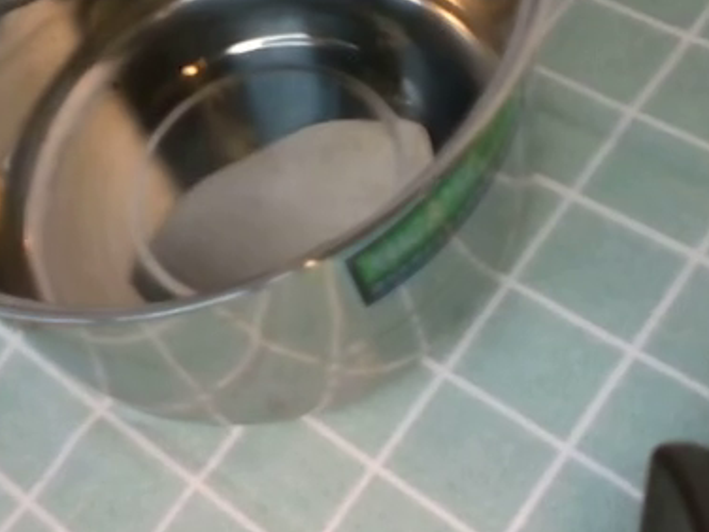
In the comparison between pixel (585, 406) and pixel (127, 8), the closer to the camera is pixel (585, 406).
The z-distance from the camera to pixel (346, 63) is 46.0 centimeters.
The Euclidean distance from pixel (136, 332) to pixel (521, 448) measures 15.0 centimeters.
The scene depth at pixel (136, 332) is 30.5 centimeters.
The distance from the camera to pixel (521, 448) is 39.2 centimeters.
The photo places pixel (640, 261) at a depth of 41.4 centimeters.
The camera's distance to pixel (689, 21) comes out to 45.3 centimeters.
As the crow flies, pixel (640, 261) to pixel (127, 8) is 22.6 centimeters.
